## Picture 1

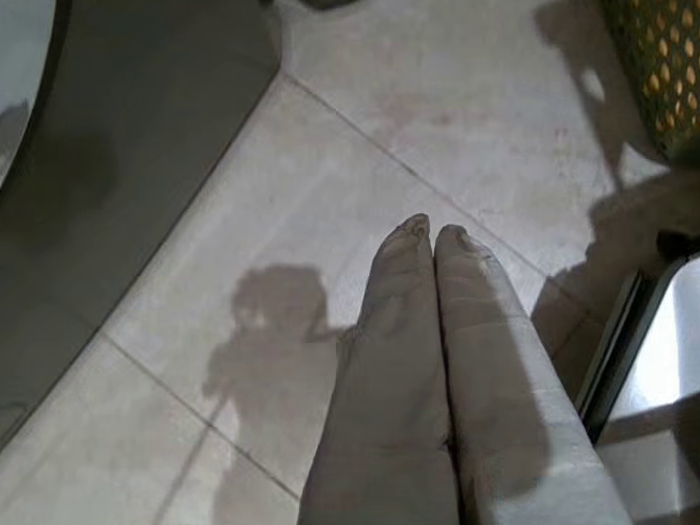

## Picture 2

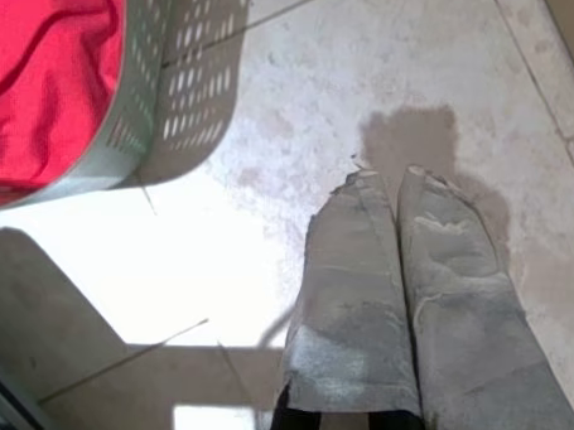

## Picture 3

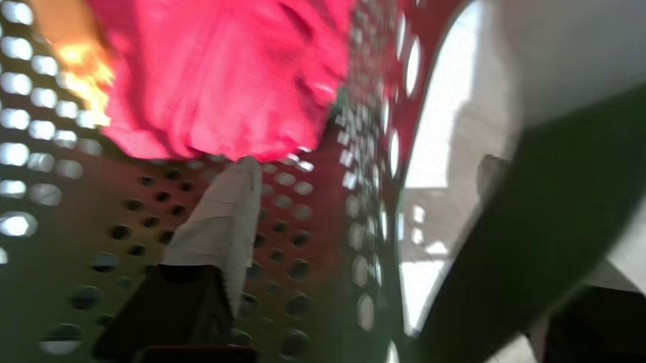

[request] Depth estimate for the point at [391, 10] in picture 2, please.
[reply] 69.3 cm
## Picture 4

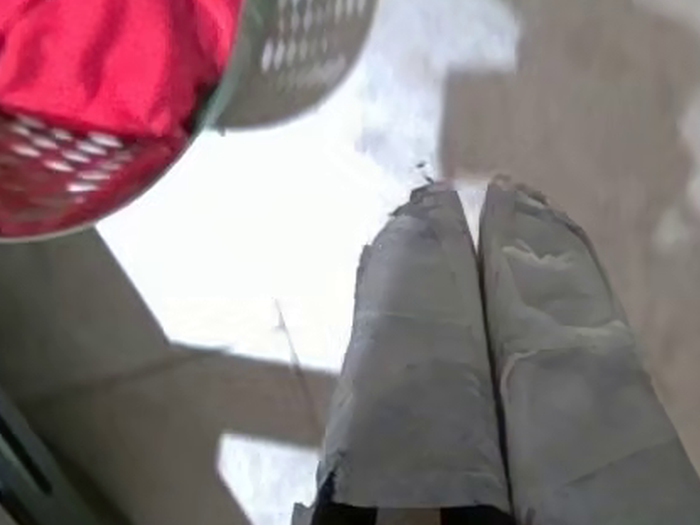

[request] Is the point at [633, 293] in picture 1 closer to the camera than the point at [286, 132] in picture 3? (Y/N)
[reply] N
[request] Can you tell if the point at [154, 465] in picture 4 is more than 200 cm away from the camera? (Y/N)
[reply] N
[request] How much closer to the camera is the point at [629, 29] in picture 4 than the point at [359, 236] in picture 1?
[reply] 10.2 cm
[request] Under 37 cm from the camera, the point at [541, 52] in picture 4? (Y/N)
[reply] N
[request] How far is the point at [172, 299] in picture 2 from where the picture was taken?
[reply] 67.8 cm
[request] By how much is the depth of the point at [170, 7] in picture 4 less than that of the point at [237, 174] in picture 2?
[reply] 14.7 cm
